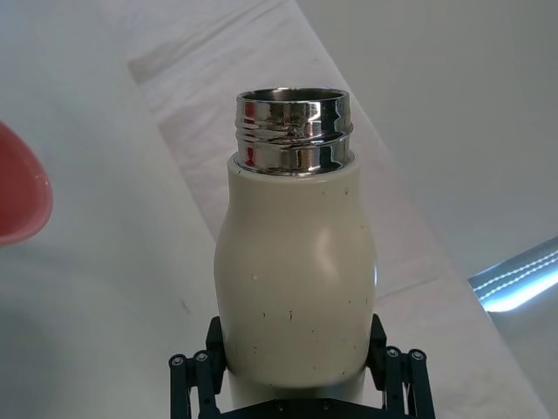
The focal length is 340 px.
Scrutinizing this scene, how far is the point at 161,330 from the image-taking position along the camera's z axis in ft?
1.01

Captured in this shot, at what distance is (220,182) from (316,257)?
1.655 ft

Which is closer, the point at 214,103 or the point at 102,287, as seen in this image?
the point at 102,287

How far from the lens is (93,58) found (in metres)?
0.48

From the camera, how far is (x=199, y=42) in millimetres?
629

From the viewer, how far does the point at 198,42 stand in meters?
0.63

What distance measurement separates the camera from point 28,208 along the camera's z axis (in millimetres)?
148

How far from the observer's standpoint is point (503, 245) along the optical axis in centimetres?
68.8

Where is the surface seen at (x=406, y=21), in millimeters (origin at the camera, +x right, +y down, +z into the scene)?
(225, -349, 614)

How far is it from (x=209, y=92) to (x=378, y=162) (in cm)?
32.4

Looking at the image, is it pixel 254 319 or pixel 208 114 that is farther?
pixel 208 114

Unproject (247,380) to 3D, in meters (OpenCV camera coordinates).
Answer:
(-0.015, 0.071, 0.146)

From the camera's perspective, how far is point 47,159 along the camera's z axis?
0.952 ft

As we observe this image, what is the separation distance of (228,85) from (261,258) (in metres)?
0.55

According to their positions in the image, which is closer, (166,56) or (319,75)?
(319,75)

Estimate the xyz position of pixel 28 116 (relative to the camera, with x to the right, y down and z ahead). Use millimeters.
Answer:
(-220, -85, 295)

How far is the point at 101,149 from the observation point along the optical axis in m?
0.38

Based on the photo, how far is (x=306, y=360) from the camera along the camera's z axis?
0.14m

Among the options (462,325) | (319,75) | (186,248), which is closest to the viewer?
(186,248)

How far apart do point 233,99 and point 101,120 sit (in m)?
0.26

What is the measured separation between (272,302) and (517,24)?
0.75 metres

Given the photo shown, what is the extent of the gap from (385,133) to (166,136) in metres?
0.41

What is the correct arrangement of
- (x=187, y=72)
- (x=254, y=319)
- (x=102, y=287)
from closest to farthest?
(x=254, y=319), (x=102, y=287), (x=187, y=72)
